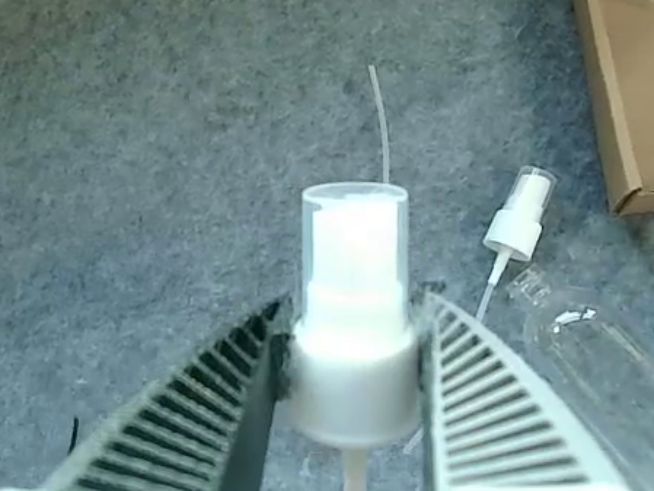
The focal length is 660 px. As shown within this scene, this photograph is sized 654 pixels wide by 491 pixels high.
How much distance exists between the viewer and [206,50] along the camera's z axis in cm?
37.5

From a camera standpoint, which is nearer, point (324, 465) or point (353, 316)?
point (353, 316)

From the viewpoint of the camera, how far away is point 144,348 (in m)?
0.352

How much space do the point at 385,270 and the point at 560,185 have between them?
0.734 ft

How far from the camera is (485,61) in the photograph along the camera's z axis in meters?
0.336

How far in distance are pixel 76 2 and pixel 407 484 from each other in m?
0.337

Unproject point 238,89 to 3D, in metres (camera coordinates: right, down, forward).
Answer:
(-0.050, -0.088, 0.366)

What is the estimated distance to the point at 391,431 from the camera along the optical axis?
12.3 centimetres

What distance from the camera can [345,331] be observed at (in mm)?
122

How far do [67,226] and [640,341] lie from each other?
30.3 centimetres

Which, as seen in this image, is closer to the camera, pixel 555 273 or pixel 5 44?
pixel 555 273

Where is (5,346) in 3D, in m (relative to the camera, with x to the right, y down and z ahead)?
(-0.181, 0.056, 0.371)

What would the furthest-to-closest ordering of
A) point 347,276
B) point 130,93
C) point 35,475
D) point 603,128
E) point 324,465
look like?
1. point 130,93
2. point 35,475
3. point 324,465
4. point 603,128
5. point 347,276

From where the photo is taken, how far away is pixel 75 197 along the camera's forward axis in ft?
1.241

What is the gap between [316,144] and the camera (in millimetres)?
349

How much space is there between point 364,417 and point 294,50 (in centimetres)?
28.0

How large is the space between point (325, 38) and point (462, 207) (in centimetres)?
12.2

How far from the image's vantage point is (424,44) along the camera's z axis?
0.345m

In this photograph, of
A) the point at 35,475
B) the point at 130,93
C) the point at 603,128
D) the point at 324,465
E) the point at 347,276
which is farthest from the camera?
the point at 130,93

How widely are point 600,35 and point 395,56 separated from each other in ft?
0.343

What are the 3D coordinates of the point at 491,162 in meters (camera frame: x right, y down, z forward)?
(0.082, -0.041, 0.327)

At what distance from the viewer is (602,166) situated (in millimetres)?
312
